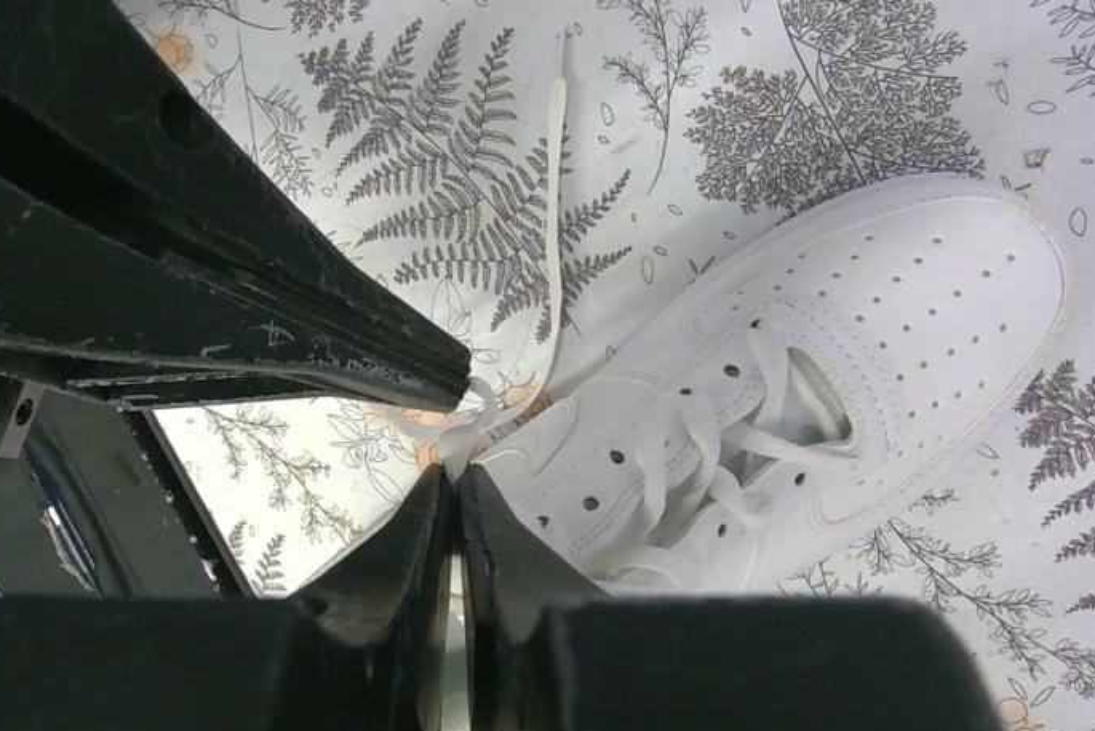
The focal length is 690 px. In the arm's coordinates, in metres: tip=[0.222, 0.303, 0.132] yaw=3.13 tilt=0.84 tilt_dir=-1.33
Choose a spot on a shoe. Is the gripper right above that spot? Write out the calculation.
Shoe: pixel (835, 363)
Spot straight below the gripper: (513, 439)
Error right in the picture: about 0.087 m
Error up in the picture: about 0.022 m
Picture right, in the arm's axes = (cos(yaw), sin(yaw)) = (cos(3.13), sin(3.13)) = (-1.000, 0.012)
Picture up, in the arm's axes = (-sin(yaw), cos(yaw)) = (-0.012, -1.000)
Move = error right * picture right + error up * picture up = 0.087 * (-1.000, 0.012) + 0.022 * (-0.012, -1.000) = (-0.087, -0.021) m
Target = tip + move = (0.222, 0.303) + (-0.087, -0.021) = (0.135, 0.282) m
Distance to move = sqrt((-0.087)^2 + (-0.021)^2) = 0.089 m
Lined up (within 0.02 m)? 0.089 >= 0.02, so no
